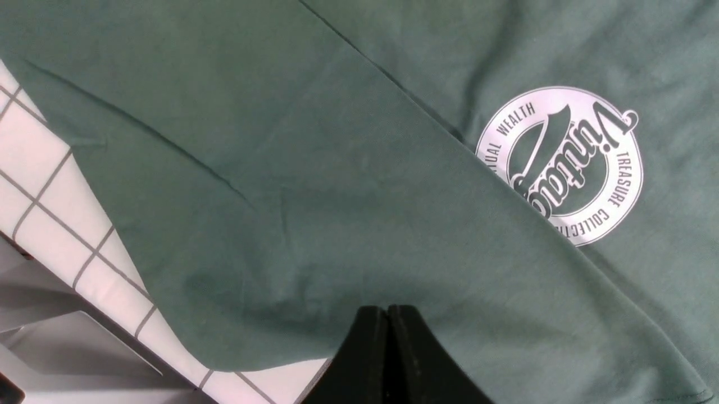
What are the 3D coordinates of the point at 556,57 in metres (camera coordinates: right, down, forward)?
(0.095, -0.078, 0.260)

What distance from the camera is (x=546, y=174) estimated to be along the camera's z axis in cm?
26.2

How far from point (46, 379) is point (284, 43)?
0.272 metres

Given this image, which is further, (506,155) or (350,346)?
(506,155)

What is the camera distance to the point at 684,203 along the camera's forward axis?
25.5 cm

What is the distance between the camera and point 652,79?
25.6cm

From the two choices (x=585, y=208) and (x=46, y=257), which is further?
(x=46, y=257)

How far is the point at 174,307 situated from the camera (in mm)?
289

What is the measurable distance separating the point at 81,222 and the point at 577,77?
28.5cm

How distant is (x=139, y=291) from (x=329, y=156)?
13.5 cm

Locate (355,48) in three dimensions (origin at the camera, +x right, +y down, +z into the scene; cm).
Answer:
(-0.8, -8.7, 27.2)

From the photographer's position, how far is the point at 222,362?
0.286 meters

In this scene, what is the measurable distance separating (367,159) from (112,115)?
0.149m

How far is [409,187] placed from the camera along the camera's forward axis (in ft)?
0.879

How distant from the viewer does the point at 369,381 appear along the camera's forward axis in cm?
8.3

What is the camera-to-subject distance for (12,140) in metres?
0.300

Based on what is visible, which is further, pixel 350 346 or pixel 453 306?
pixel 453 306

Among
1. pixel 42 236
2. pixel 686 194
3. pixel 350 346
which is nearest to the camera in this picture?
pixel 350 346

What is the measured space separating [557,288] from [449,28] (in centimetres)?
14.5

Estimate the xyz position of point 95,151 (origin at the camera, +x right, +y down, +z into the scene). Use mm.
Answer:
(-157, -34, 293)

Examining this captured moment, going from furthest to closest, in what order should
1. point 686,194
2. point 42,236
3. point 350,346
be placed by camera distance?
1. point 42,236
2. point 686,194
3. point 350,346

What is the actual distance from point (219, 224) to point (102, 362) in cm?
27.1

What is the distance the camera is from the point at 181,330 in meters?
0.289
